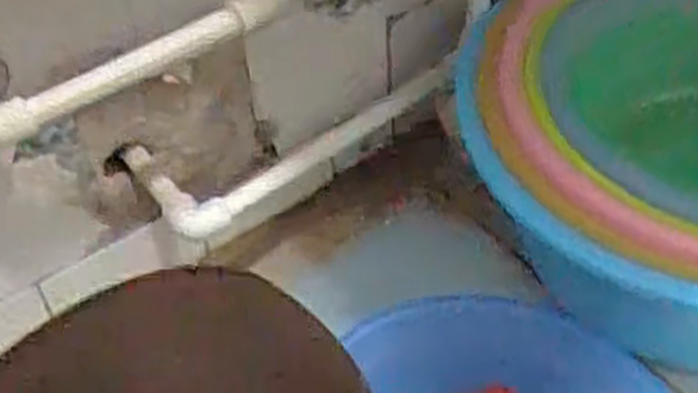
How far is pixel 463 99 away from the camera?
810mm

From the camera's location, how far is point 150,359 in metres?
0.317

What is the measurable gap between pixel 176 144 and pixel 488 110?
0.278m

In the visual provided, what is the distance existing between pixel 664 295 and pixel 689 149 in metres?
0.312

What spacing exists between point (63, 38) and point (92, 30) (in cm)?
2.2

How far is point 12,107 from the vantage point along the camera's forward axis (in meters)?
0.615

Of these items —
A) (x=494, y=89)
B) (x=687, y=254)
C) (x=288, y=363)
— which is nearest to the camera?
(x=288, y=363)

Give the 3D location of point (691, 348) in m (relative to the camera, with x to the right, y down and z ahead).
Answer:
(0.260, 0.115, 0.700)

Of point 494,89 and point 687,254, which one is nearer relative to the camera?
point 687,254

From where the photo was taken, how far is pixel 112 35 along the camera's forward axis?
0.644 metres

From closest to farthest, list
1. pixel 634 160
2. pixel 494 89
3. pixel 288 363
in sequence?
pixel 288 363 < pixel 494 89 < pixel 634 160

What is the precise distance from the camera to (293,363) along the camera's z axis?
0.322 metres

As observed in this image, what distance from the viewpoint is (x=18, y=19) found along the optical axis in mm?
622

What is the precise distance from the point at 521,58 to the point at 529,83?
0.088 feet

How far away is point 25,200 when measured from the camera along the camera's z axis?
753 mm

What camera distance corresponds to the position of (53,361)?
0.315m

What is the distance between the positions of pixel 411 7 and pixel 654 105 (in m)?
0.253

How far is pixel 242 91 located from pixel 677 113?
0.421m

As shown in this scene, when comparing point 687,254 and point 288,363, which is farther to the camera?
point 687,254

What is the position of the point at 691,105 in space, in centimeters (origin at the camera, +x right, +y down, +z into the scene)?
(33.4, -8.9, 88.5)

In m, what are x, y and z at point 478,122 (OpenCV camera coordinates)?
(0.115, -0.066, 0.817)

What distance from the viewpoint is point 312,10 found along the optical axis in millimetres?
802

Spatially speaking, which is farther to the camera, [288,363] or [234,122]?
[234,122]
